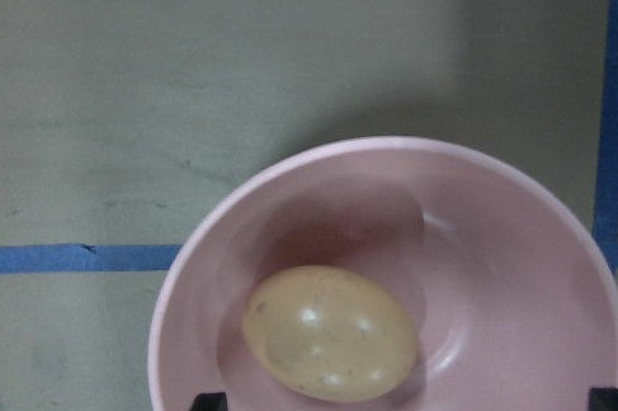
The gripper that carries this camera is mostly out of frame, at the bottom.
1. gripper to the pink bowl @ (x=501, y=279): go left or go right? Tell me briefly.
Easy: right.
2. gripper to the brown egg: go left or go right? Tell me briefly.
Easy: left.
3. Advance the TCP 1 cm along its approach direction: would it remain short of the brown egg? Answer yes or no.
Yes.
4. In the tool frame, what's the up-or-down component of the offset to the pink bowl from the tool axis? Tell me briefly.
About 2.3 cm up.
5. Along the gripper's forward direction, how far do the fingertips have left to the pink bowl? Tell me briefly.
Still 4.4 cm.
